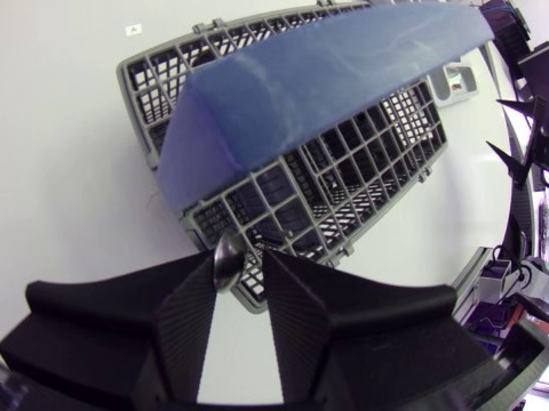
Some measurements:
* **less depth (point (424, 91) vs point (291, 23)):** Point (291, 23).
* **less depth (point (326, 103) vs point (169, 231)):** Point (326, 103).
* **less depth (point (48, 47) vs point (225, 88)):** Point (225, 88).
